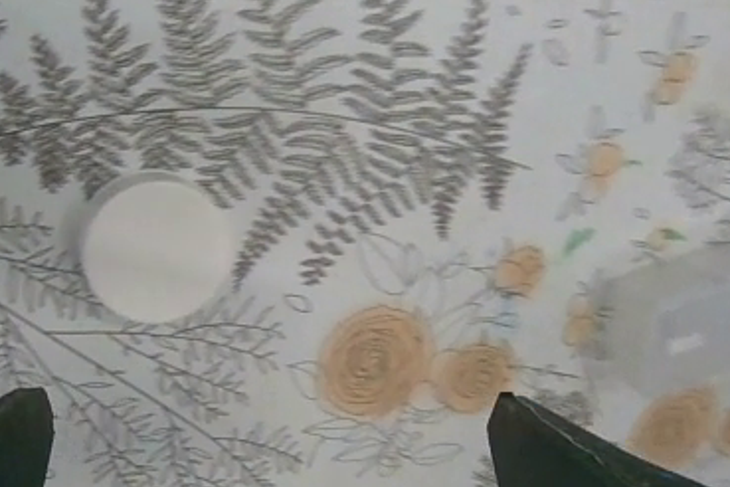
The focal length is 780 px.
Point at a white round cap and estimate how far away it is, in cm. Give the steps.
Pixel: (155, 248)
Edges: (84, 271), (227, 223)
Apparent size = √((227 − 84)² + (271 − 223)²) = 151 px
Real size ≈ 3.9 cm
Distance from the camera = focal length × real size / apparent size = 780 × 3.9 / 151 = 20.1 cm
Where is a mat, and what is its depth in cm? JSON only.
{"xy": [270, 432], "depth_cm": 24.6}
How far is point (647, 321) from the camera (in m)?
0.254
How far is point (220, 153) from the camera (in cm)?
20.6
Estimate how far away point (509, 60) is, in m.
0.223
